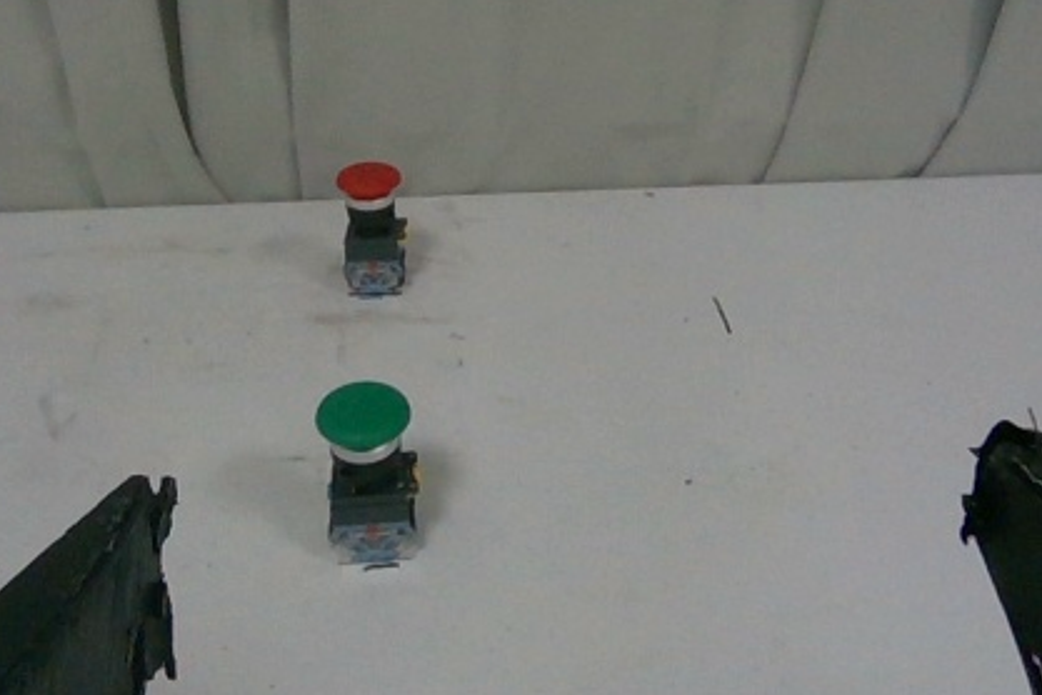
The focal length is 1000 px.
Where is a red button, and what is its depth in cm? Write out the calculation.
Location: (366, 181)
Edges: (338, 181), (401, 181)
Apparent span = 401 − 338 = 63 px
True span ≈ 3.7 cm
Distance = focal length × true span / apparent span = 1000 × 3.7 / 63 = 58.7 cm
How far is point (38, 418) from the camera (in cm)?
51.9
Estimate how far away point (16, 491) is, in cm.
47.5
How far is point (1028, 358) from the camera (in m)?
0.543
